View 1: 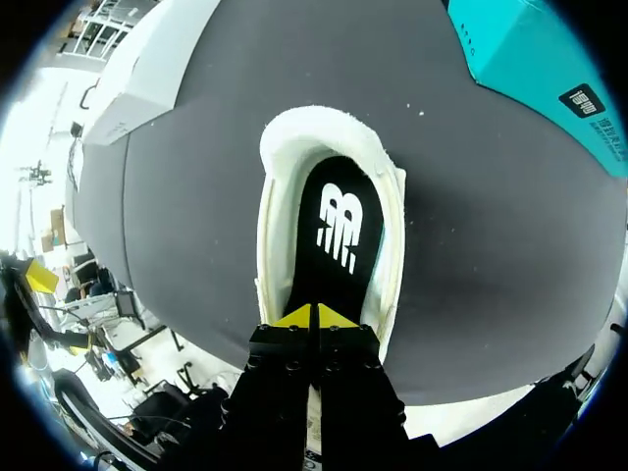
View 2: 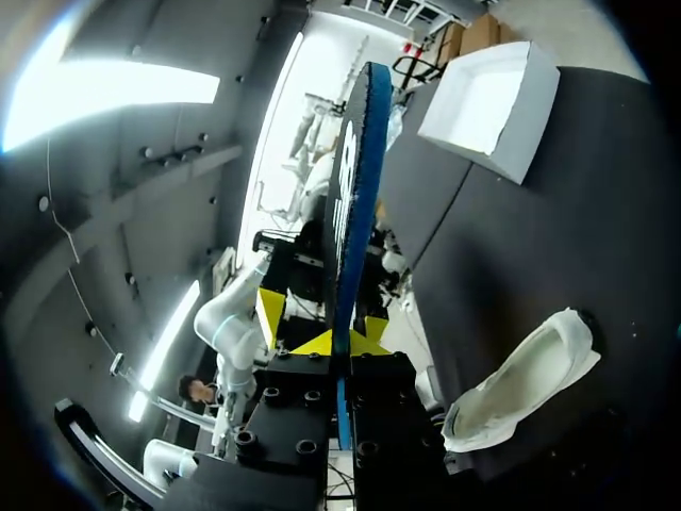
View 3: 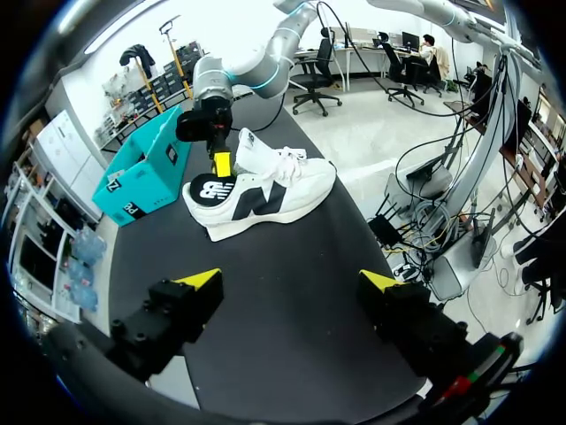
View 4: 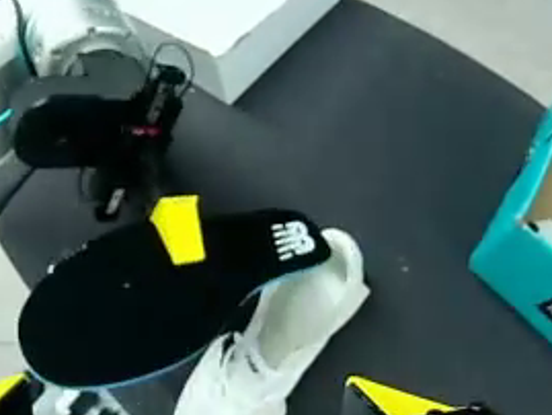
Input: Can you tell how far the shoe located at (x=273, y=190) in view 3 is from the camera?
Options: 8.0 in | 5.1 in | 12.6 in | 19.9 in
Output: 12.6 in
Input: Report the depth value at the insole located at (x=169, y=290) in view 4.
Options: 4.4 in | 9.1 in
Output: 9.1 in
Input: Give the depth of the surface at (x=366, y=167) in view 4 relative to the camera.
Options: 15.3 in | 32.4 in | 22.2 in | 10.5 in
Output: 22.2 in
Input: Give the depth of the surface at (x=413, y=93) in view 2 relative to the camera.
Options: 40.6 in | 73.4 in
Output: 40.6 in
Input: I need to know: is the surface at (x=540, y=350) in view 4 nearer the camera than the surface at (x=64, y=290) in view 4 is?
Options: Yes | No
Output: No
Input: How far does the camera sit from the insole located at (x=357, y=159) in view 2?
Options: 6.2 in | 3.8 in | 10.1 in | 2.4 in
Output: 2.4 in
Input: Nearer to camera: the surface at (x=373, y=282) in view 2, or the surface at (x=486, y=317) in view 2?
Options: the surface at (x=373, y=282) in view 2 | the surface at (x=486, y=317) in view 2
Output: the surface at (x=373, y=282) in view 2
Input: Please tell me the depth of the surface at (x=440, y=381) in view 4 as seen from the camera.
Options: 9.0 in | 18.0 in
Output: 18.0 in
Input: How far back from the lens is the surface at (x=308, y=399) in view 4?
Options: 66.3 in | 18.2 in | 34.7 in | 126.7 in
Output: 18.2 in
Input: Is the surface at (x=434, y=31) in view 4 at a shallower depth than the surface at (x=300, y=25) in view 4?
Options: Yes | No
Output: No
